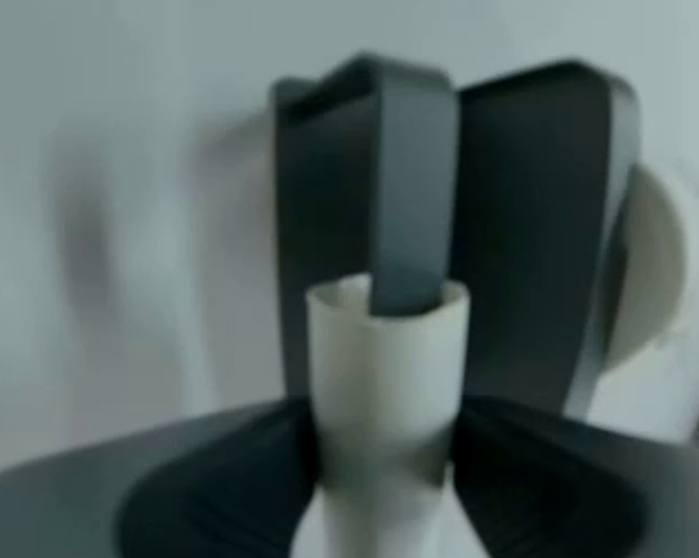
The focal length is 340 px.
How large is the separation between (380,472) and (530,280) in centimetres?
8.3

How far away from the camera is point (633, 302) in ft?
0.305

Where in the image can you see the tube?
[387,422]

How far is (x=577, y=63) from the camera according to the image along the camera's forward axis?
8.2 cm

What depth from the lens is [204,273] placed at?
6.07 inches

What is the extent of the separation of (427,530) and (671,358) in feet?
2.074

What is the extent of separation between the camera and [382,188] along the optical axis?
6.7 cm

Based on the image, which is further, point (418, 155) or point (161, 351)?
point (161, 351)

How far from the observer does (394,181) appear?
0.220ft

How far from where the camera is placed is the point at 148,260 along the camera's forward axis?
144mm

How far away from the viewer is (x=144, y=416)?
0.542ft

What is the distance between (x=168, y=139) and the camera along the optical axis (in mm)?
131

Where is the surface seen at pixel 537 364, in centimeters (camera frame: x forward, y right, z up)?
(11.6, 7.0, -3.4)

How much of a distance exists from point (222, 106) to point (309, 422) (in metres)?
0.131

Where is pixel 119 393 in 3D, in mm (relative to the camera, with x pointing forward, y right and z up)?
(157, -118, -62)

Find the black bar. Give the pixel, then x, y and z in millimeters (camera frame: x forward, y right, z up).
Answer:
[409, 186], at (68, 13, 19)

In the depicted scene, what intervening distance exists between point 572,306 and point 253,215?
0.138 meters

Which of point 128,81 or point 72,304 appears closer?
point 128,81

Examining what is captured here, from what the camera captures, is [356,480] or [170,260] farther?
[170,260]
